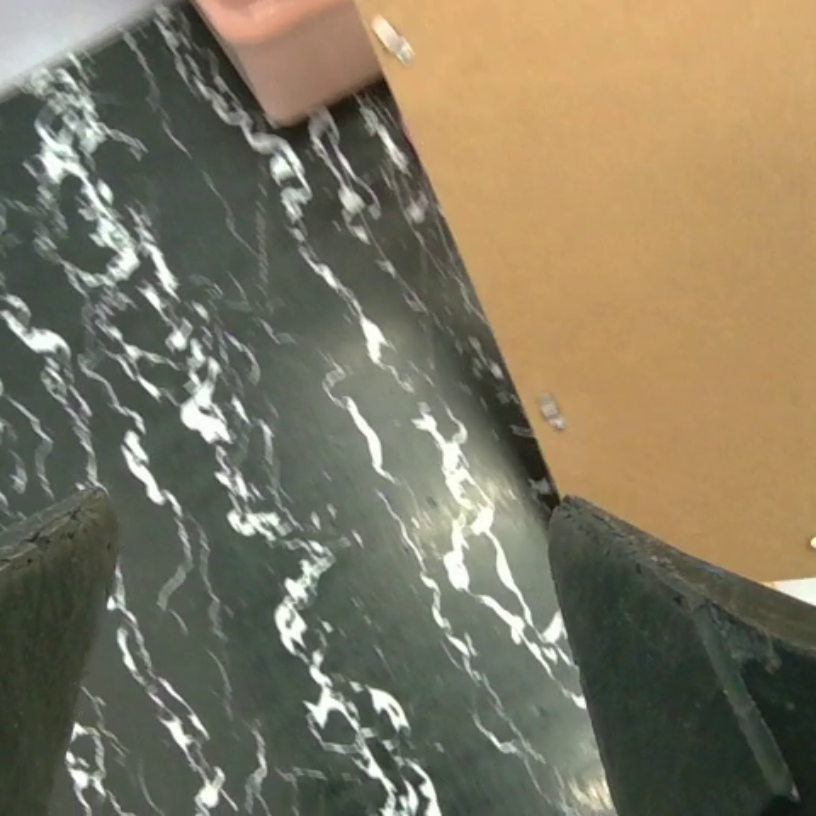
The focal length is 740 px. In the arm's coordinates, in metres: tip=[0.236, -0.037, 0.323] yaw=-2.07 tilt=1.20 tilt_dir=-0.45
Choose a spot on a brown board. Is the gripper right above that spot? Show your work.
Brown board: at (759, 179)
Going straight down, the gripper lands at: (400, 605)
Offset right in the image ≈ 0.155 m
Offset up in the image ≈ 0.152 m
Image right, in the arm's axes = (cos(yaw), sin(yaw)) = (cos(-2.07), sin(-2.07)) = (-0.479, -0.878)
Image up, in the arm's axes = (-sin(yaw), cos(yaw)) = (0.878, -0.479)
Move = offset right × image right + offset up × image up = 0.155 × (-0.479, -0.878) + 0.152 × (0.878, -0.479) = (0.059, -0.209) m
New position = tip + move = (0.236, -0.037) + (0.059, -0.209) = (0.295, -0.246) m
Length of the move = √(0.059² + (-0.209)²) = 0.217 m
Lined up (within 0.02 m)? 0.217 ≥ 0.02, so no
